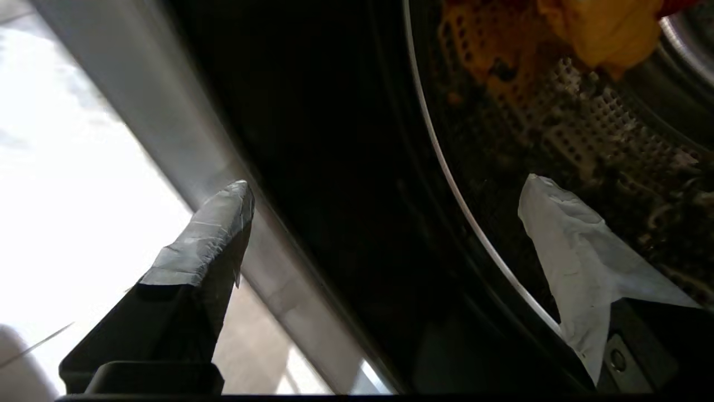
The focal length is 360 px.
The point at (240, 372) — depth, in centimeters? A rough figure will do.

Around 53 cm

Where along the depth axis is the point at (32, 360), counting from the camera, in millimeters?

Around 431 mm

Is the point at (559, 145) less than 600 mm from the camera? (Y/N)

Y

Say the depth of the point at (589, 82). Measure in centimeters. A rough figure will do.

Around 39 cm

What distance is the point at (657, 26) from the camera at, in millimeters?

Around 308 mm

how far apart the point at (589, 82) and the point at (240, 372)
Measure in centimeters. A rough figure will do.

Around 59 cm

